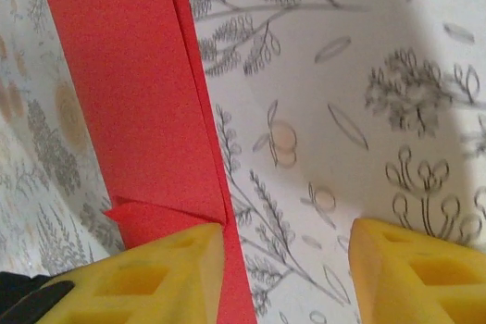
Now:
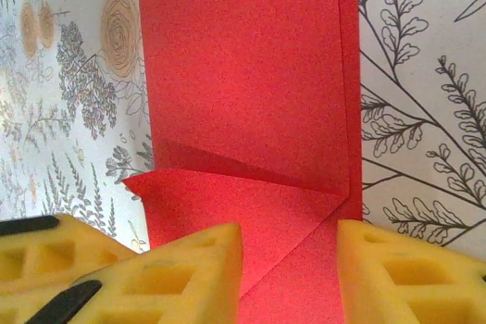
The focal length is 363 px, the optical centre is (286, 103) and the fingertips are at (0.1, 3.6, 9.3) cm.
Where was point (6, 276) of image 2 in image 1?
out of view
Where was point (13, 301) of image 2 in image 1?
out of view
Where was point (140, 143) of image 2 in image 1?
[100, 203]
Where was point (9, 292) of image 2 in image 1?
out of view
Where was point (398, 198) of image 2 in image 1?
[247, 254]
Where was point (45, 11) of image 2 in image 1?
[13, 86]
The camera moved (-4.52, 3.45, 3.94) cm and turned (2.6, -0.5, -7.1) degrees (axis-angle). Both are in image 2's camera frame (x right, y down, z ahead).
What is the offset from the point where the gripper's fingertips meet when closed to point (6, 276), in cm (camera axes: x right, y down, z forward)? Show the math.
Same point in image 1: out of view, so can't triangulate
Estimated depth ≈ 11.0 cm
Right of the camera = (x − centre x) × depth ÷ focal length = (6 − 286) × 11.0 ÷ 363 = -8.5 cm
Down from the camera = (y − centre y) × depth ÷ focal length = (276 − 103) × 11.0 ÷ 363 = 5.2 cm
Offset = (right, down, depth) − fingertips = (-8.5, 5.2, 11.0) − (0.1, 3.6, 9.3) = (-8.6, 1.6, 1.7) cm
Is that point where the fingertips would close? no
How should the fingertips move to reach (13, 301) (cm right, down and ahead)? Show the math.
Same point in image 1: out of view, so can't triangulate
Estimated depth ≈ 10.2 cm
Right of the camera = (x − centre x) × depth ÷ focal length = (13 − 286) × 10.2 ÷ 363 = -7.7 cm
Down from the camera = (y − centre y) × depth ÷ focal length = (301 − 103) × 10.2 ÷ 363 = 5.6 cm
Offset = (right, down, depth) − fingertips = (-7.7, 5.6, 10.2) − (0.1, 3.6, 9.3) = (-7.8, 2.0, 0.9) cm
Is that point where the fingertips would close? no
